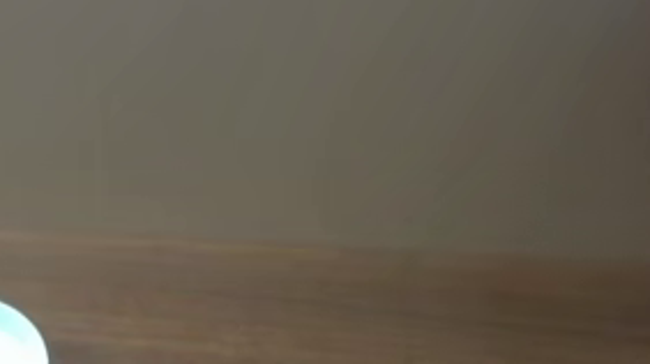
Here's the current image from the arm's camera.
Report the depth value at point 160,314. Answer: 50.9 cm
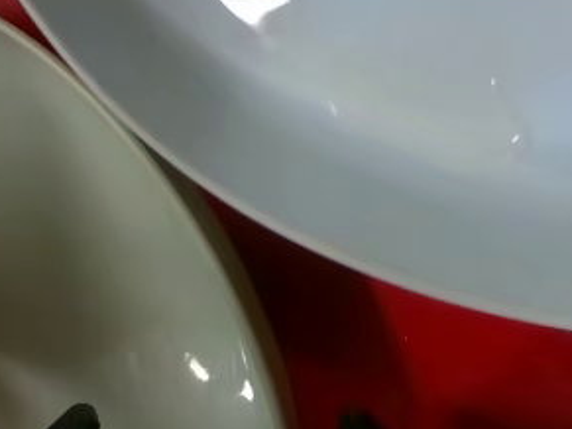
Report the depth value at point 370,193. Answer: 9.1 cm
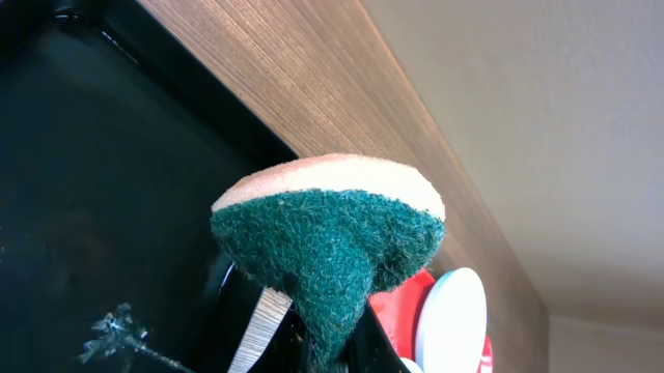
Report the depth value at point 371,35. Answer: 42.8 cm
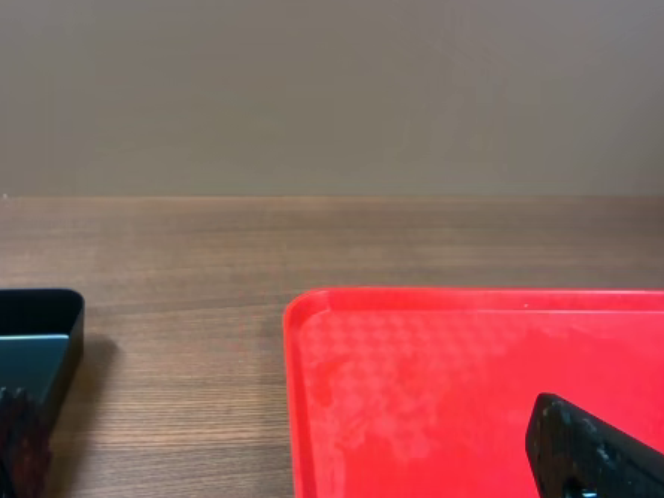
Report the depth value at point 643,15. Answer: 59.2 cm
